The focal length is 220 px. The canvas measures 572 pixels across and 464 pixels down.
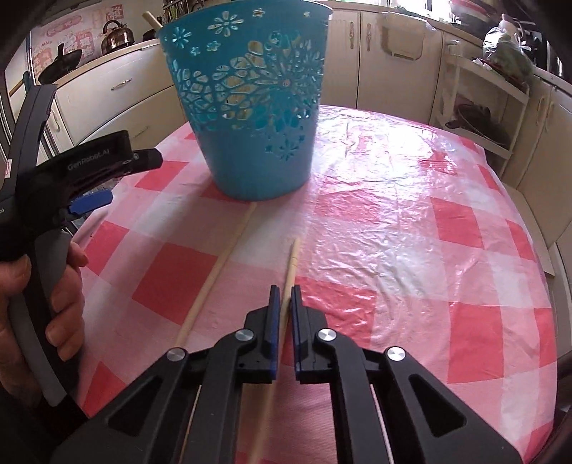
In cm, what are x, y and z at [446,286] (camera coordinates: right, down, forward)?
(11.5, 3.4, 12.4)

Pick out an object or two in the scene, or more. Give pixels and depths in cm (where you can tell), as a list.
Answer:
- teal perforated holder [256, 107]: 12.1 cm
- white rack [483, 107]
- red-and-white checked table [429, 232]: 15.7 cm
- wooden chopstick [292, 259]: 15.1 cm

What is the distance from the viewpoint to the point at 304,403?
0.09 meters

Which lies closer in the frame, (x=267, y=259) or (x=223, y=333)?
(x=223, y=333)

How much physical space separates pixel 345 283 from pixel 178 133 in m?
0.33

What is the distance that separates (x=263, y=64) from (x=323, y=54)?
0.05 metres

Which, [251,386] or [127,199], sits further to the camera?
[127,199]

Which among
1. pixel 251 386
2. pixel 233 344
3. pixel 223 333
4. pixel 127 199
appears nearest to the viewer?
pixel 233 344

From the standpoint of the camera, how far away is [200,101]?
118mm

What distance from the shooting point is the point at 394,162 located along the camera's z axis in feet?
0.73

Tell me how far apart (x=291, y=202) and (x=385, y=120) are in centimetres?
26.1

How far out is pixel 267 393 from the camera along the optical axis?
9.5cm

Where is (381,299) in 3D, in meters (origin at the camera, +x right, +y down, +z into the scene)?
(0.061, 0.038, 0.127)

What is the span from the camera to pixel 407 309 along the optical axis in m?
0.12

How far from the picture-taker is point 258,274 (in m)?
0.14

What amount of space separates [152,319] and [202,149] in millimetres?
140

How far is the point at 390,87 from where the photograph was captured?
748 millimetres

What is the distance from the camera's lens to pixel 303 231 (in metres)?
0.17
